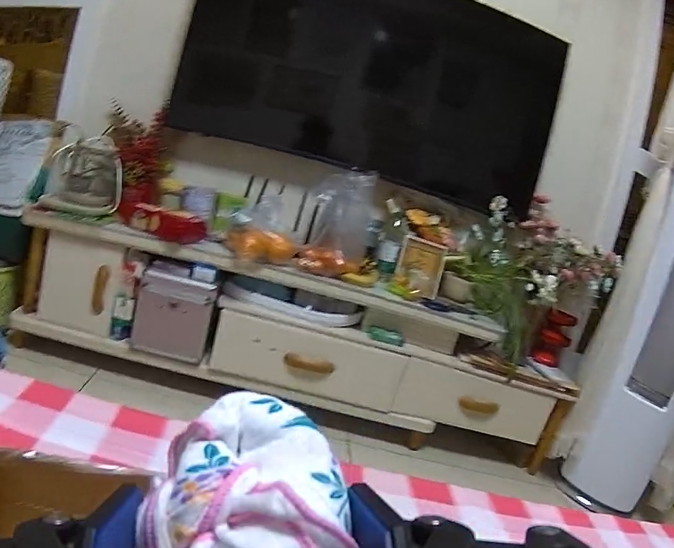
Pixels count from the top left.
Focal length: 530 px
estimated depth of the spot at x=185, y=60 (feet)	4.7
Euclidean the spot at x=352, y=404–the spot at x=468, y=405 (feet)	1.1
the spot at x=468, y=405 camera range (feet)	4.8
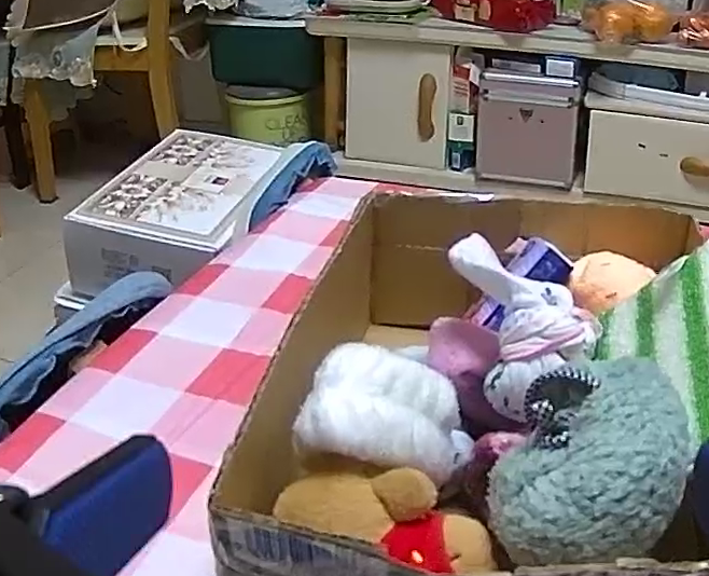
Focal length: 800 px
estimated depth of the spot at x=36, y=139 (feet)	5.9
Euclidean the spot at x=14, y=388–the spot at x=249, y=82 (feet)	4.7
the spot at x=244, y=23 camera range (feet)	5.8
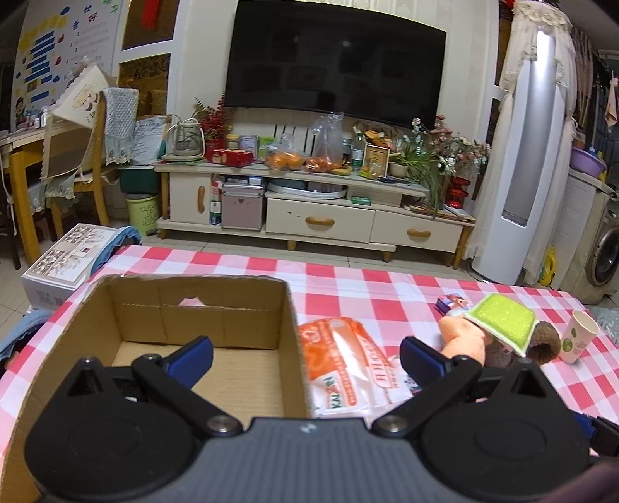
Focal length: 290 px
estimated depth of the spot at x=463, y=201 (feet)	5.0
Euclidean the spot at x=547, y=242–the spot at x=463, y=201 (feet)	1.9
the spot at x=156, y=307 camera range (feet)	0.9
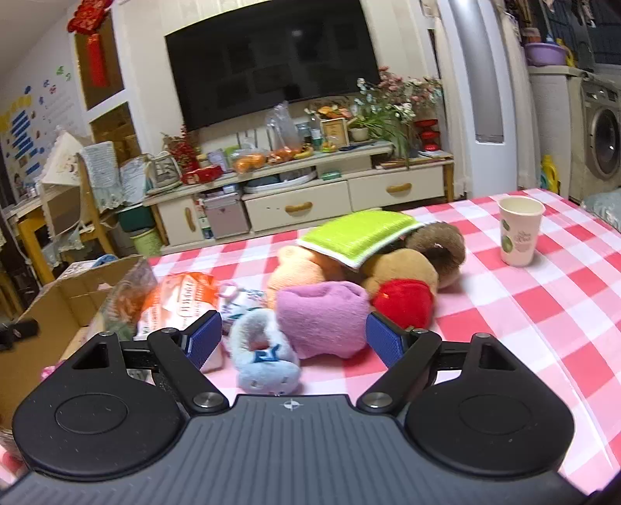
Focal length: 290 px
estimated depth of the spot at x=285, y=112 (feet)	4.5
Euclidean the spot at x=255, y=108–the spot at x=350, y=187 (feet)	2.3
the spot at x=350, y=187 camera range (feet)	4.6
